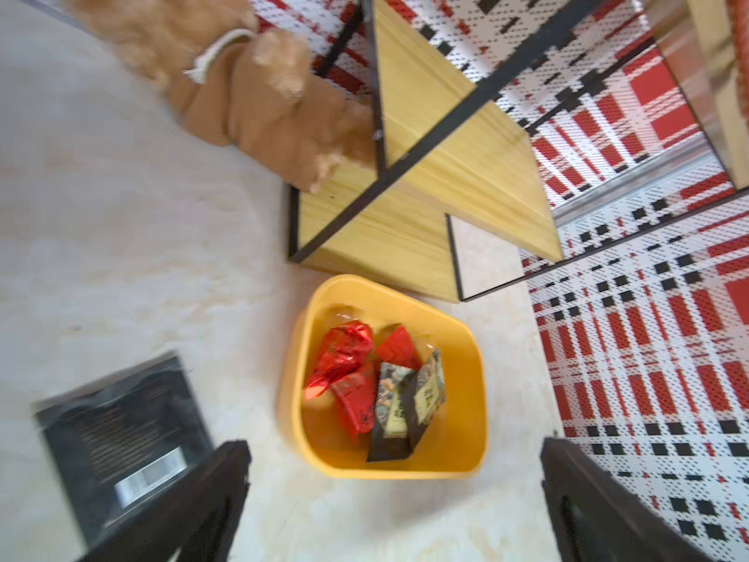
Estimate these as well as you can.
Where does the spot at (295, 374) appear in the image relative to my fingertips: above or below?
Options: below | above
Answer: above
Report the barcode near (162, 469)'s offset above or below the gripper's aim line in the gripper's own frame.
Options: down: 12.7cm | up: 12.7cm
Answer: down: 12.7cm
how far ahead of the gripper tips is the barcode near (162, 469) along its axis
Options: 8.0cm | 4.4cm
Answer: 8.0cm
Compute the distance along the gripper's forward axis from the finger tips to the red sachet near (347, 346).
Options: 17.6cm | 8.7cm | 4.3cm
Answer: 17.6cm
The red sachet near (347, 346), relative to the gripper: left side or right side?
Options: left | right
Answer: left
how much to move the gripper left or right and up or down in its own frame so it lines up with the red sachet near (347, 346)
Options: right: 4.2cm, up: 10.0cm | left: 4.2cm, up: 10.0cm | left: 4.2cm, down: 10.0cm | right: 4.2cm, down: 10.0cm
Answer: left: 4.2cm, down: 10.0cm
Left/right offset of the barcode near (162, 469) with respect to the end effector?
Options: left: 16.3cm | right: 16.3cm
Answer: left: 16.3cm
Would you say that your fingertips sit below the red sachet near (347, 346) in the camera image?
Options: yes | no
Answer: yes
